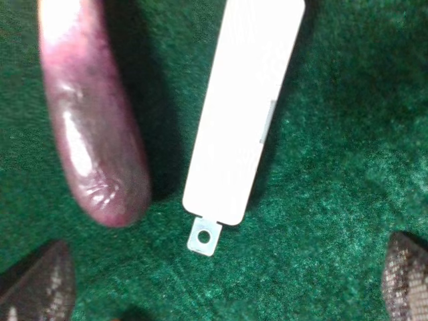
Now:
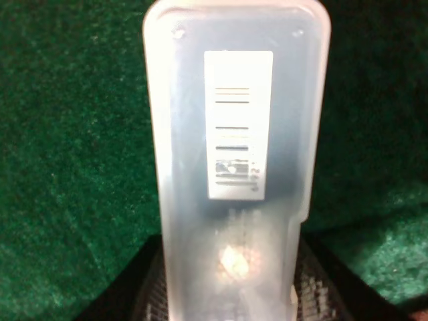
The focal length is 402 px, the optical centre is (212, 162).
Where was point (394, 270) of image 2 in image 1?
out of view
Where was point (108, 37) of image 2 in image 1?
out of view
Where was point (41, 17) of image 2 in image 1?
out of view
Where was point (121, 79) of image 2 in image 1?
out of view
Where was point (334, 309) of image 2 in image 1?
on the gripper
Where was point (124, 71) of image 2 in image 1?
out of view
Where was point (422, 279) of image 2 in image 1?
out of view
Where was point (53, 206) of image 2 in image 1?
out of view
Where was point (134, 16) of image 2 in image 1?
out of view
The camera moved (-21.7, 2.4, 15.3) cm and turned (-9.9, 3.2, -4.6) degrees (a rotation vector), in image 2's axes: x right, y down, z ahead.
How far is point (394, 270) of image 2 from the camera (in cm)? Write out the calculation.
Same point in image 1: out of view, so can't triangulate
Depth ~ 17.1 cm
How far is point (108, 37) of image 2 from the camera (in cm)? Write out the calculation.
Same point in image 1: out of view, so can't triangulate
Depth ~ 15.7 cm
